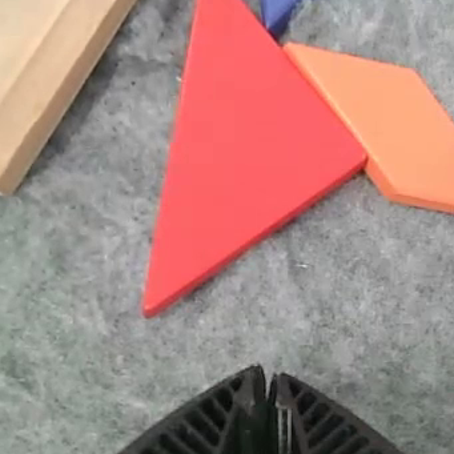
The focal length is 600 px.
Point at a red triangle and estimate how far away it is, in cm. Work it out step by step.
Pixel: (261, 148)
Endpoints: (172, 142), (352, 174)
Apparent size = sqrt((352 - 172)^2 + (174 - 142)^2) = 183 px
Real size ≈ 4.5 cm
Distance from the camera = focal length * real size / apparent size = 600 * 4.5 / 183 = 14.8 cm
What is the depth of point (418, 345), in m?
0.156
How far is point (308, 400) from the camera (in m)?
0.124
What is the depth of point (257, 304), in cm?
15.1
